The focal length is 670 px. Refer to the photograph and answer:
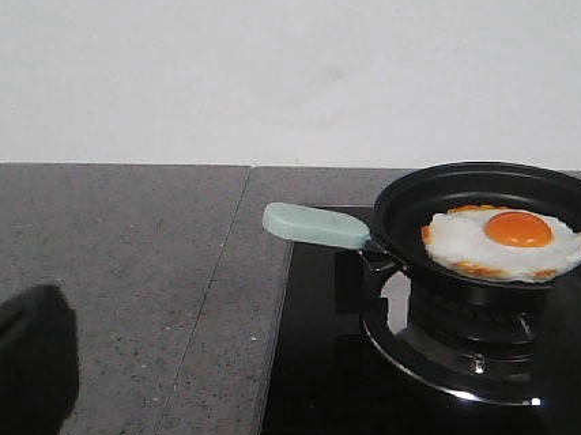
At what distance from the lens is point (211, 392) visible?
427 mm

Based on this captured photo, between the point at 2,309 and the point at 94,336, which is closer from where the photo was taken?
the point at 2,309

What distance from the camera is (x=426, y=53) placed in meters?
0.658

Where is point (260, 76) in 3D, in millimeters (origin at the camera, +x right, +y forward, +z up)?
(-31, 686, 145)

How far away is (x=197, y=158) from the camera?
739 millimetres

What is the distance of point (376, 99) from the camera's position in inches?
27.05

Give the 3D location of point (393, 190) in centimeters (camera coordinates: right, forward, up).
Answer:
(7.5, 47.7, 1.9)

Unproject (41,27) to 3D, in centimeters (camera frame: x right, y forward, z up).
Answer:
(-24.8, 68.0, 19.0)

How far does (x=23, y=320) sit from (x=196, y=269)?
0.470 metres

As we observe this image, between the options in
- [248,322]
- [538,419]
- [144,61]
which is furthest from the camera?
[144,61]

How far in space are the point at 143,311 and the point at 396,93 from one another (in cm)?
34.4

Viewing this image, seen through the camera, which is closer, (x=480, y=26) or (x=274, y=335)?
(x=274, y=335)

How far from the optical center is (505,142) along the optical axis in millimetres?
697

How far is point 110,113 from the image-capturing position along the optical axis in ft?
2.363

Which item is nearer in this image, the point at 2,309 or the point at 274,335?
the point at 2,309

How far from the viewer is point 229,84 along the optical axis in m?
0.694

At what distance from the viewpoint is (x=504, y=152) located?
2.308 feet

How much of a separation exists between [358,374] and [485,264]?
0.107 m

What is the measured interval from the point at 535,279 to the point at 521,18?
0.339m

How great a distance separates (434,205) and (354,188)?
19.1 centimetres

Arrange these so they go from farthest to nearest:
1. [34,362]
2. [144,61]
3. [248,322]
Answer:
[144,61]
[248,322]
[34,362]

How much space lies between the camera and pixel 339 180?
2.293 feet

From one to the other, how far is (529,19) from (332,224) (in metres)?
0.376
